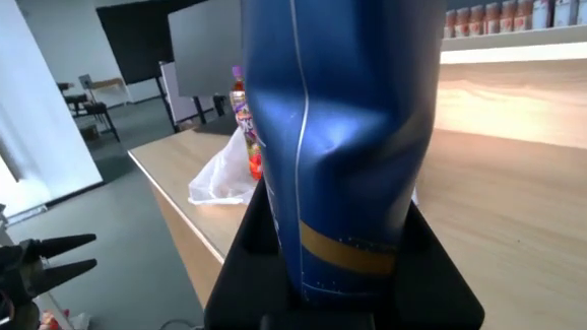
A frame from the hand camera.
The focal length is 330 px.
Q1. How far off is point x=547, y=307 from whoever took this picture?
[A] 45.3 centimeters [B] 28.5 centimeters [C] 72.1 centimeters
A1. B

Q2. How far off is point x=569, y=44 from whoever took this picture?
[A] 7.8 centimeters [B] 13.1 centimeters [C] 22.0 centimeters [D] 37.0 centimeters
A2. D

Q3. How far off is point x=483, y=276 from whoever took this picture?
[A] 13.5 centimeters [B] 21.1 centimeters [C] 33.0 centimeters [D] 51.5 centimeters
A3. C

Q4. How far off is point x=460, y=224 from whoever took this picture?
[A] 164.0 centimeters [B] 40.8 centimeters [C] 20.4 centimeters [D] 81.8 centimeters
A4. B

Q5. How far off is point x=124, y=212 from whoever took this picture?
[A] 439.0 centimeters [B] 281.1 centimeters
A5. B

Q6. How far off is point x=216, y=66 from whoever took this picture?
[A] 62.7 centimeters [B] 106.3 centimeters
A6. B

